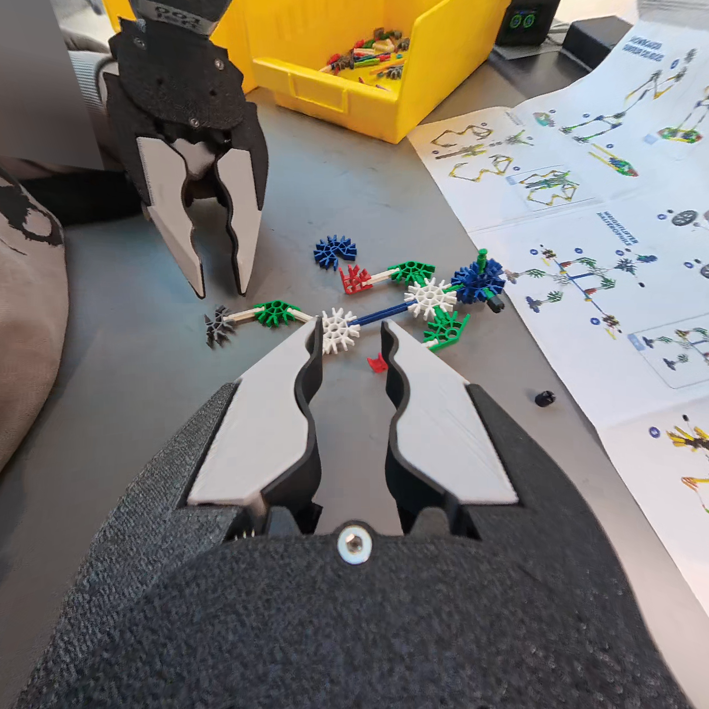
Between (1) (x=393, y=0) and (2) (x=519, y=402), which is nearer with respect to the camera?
(2) (x=519, y=402)

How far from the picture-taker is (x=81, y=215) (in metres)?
0.295

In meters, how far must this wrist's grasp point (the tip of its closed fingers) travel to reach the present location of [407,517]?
0.114

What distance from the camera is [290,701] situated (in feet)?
0.121

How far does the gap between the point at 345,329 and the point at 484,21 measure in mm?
432

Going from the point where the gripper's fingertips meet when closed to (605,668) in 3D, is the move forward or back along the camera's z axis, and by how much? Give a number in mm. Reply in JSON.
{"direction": "back", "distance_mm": 113}

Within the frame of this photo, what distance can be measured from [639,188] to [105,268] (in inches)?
19.97

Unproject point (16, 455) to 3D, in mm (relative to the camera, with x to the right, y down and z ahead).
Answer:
(-223, 66, 196)

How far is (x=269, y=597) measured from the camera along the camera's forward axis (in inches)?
1.79

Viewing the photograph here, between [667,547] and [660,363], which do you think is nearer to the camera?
[667,547]

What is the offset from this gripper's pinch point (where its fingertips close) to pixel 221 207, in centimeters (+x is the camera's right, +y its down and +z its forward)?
(-13.7, -13.6, 15.3)

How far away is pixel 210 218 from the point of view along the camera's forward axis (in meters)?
0.299

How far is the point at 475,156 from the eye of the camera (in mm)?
328

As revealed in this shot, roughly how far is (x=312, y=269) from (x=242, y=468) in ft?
0.718

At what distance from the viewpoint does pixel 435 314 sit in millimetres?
213

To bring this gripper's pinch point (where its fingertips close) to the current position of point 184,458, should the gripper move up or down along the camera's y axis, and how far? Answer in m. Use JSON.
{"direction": "down", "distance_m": 0.039}

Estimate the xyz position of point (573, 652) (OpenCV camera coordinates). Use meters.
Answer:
(0.030, 0.041, 0.041)

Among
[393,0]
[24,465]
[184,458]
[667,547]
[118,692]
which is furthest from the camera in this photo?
[393,0]

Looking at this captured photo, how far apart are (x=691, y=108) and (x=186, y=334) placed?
0.487m

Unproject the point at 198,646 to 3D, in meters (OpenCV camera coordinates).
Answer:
(-0.022, 0.040, 0.041)

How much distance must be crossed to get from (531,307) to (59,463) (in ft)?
1.152

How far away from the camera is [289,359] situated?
10.6 cm

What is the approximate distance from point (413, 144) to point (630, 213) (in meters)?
0.229

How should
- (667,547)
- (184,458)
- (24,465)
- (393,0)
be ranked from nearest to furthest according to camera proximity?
(184,458) < (667,547) < (24,465) < (393,0)

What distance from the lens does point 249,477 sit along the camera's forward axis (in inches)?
2.65

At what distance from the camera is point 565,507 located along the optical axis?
62 mm

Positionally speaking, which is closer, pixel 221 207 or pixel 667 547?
pixel 667 547
